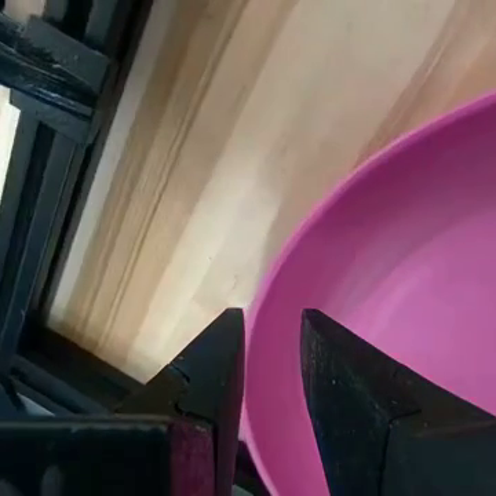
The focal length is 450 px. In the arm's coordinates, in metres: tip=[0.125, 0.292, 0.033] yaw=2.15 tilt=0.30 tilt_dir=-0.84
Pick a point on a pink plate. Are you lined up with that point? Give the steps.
Pink plate: at (484, 252)
Where the gripper would land: (294, 291)
Error right in the image ≈ 0.051 m
Error up in the image ≈ 0.011 m
Image right, in the arm's axes = (cos(yaw), sin(yaw)) = (cos(2.15), sin(2.15)) = (-0.547, 0.837)
Image up, in the arm's axes = (-sin(yaw), cos(yaw)) = (-0.837, -0.547)
Move = error right * image right + error up * image up = 0.051 * (-0.547, 0.837) + 0.011 * (-0.837, -0.547) = (-0.037, 0.037) m
Goal = tip + move = (0.125, 0.292) + (-0.037, 0.037) = (0.088, 0.329) m
Distance to move = sqrt((-0.037)^2 + 0.037^2) = 0.052 m
Lined up (within 0.02 m)? 0.052 >= 0.02, so no
